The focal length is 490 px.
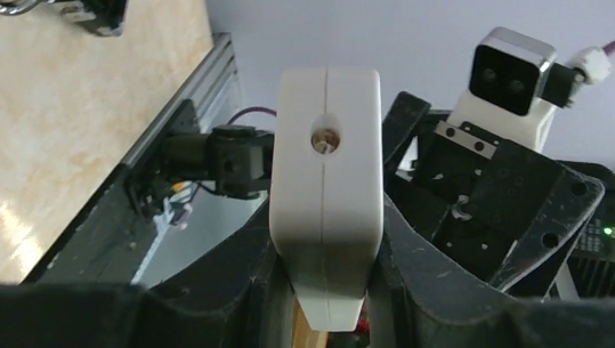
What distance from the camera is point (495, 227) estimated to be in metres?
0.275

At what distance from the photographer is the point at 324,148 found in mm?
92

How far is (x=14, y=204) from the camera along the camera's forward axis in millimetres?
407

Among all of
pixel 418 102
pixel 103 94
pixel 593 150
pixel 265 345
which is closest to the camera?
pixel 265 345

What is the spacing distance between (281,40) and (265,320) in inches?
32.27

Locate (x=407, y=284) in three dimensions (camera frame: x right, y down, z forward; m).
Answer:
(0.018, 0.019, 0.088)

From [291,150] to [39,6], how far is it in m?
0.418

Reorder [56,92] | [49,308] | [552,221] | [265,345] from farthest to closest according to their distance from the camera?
[56,92]
[552,221]
[265,345]
[49,308]

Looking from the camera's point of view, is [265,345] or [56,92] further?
[56,92]

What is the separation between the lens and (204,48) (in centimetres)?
77.7

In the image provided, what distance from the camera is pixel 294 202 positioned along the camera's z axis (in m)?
0.089

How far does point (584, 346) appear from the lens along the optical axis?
0.130ft

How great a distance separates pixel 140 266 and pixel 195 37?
1.126ft

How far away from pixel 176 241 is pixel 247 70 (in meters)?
0.365

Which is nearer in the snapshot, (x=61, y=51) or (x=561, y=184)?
(x=561, y=184)

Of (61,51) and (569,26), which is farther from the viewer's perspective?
(569,26)

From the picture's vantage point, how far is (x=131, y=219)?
576 millimetres

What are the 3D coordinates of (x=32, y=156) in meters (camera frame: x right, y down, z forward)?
(-0.231, -0.015, 0.422)

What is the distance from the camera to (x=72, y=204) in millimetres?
478

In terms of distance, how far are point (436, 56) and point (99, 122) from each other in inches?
22.18

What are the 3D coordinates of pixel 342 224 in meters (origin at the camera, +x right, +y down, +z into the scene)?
(0.006, 0.009, 0.089)

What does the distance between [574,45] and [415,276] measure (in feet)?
2.753

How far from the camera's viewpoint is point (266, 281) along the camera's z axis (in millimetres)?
90
